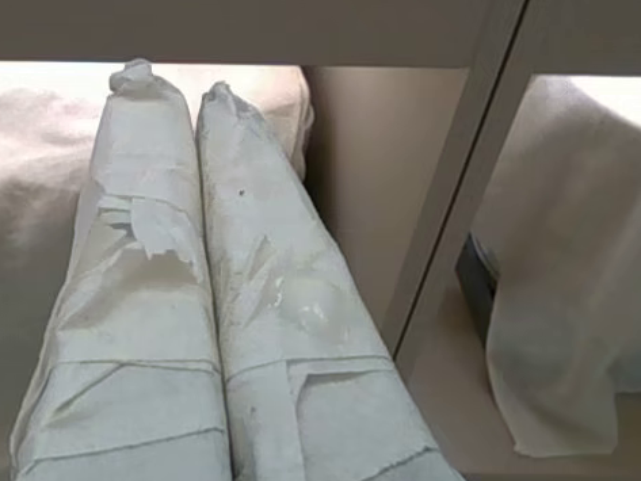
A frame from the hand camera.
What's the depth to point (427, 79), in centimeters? roughly 50.3 cm
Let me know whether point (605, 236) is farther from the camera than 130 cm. nope
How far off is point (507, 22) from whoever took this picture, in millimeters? roughly 433 mm
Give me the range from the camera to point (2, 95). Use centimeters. roughly 65.1 cm
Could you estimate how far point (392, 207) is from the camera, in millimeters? roughly 567 mm
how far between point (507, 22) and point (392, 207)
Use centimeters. roughly 16.3 cm
